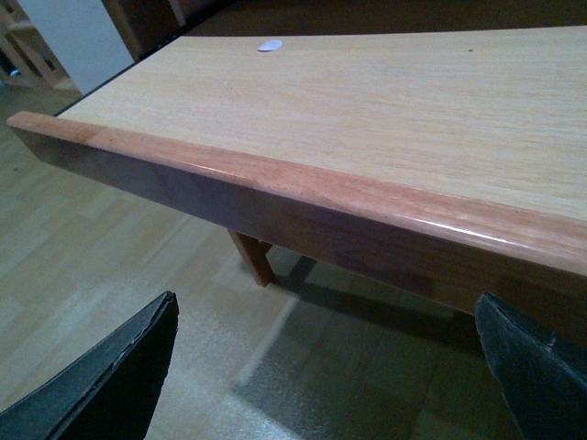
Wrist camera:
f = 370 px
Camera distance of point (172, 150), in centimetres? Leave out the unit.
20.8
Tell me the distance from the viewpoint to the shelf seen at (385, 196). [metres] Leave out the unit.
0.142
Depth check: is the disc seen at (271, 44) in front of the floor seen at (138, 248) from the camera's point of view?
Yes
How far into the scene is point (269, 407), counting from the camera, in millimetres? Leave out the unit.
785
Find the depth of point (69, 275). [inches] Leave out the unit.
48.9
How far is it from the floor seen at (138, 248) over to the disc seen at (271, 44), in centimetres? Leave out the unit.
107.5
